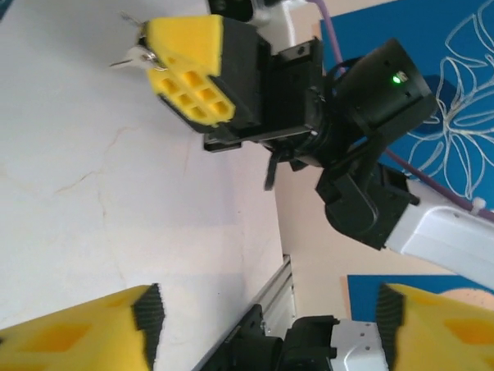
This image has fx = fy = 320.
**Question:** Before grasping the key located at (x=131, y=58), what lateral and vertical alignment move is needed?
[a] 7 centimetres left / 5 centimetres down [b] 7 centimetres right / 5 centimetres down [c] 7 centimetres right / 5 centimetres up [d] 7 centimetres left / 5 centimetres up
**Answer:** [d] 7 centimetres left / 5 centimetres up

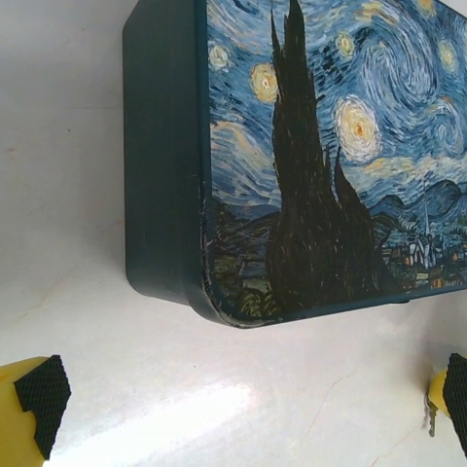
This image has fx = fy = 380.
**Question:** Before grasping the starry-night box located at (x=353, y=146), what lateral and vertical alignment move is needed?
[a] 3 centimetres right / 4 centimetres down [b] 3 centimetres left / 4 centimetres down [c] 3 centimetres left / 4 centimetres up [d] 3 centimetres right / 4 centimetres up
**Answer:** [d] 3 centimetres right / 4 centimetres up

